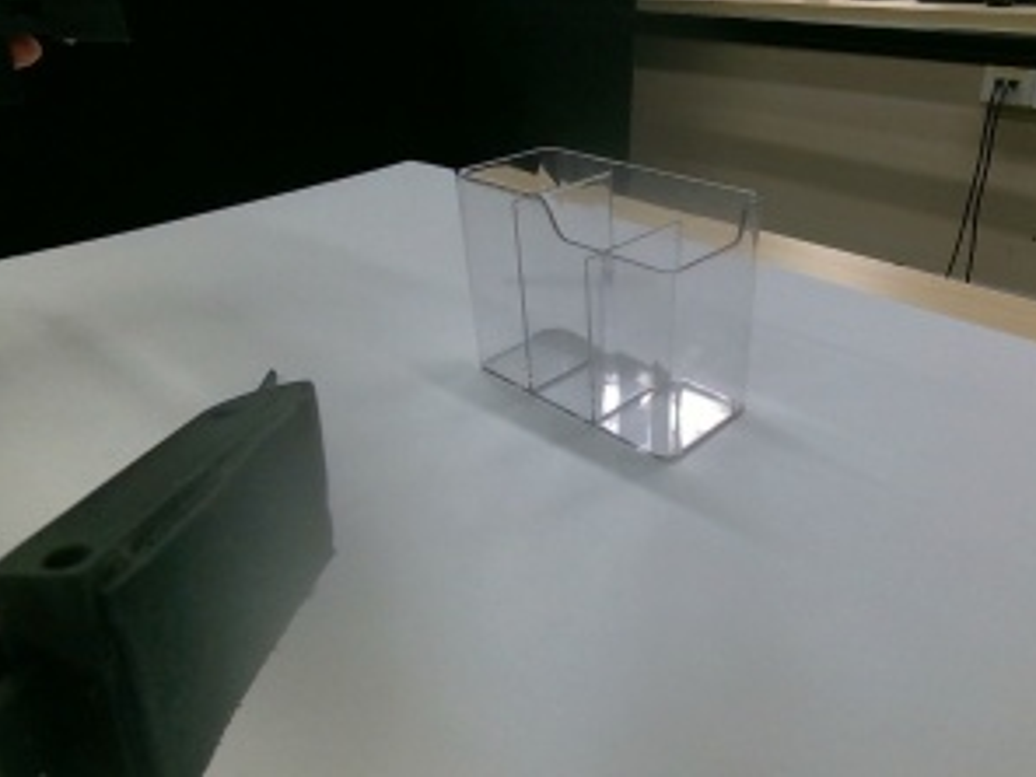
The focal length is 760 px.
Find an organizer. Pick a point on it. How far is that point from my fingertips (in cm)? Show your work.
Where the fingertips would meet: at (685, 399), depth ≈ 11.2 cm
Organizer: at (659, 358), depth ≈ 28.9 cm
Ahead = object depth - fingertip depth = 28.9 - 11.2 = 17.7 cm
Right of the fingertips ≈ 0.4 cm
Down from the fingertips ≈ -0.5 cm
Total distance = sqrt(ahead^2 + right^2 + down^2) = sqrt(17.7^2 + 0.4^2 + (-0.5)^2) = 17.7 cm
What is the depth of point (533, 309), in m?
0.331
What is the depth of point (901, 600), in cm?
24.3
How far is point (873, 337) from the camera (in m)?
0.403
